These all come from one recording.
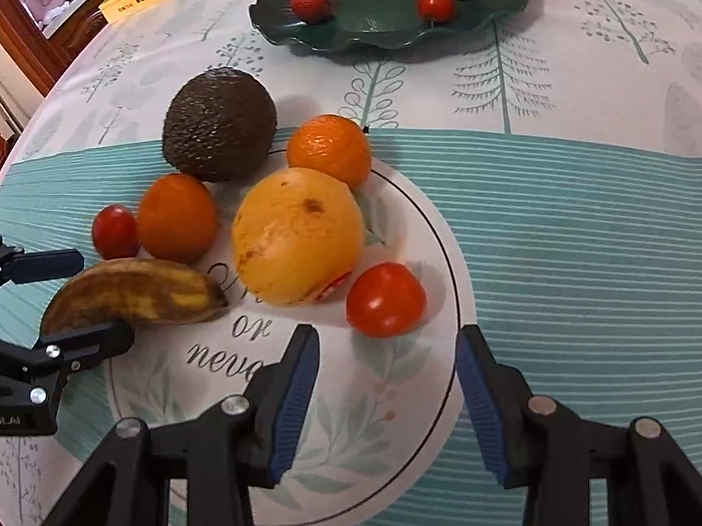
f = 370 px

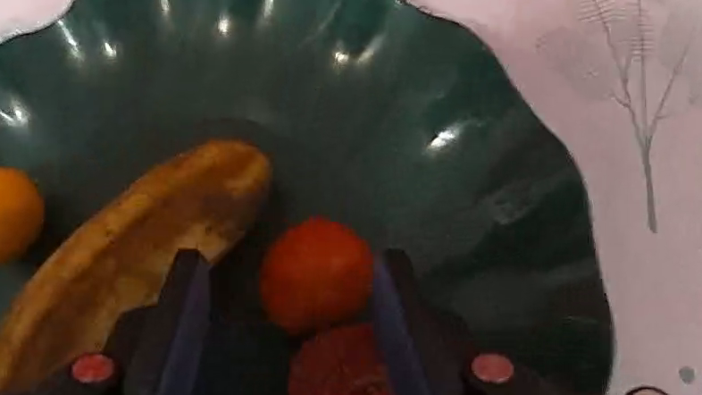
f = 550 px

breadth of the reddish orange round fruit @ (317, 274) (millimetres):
31
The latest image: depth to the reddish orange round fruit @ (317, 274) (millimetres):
130
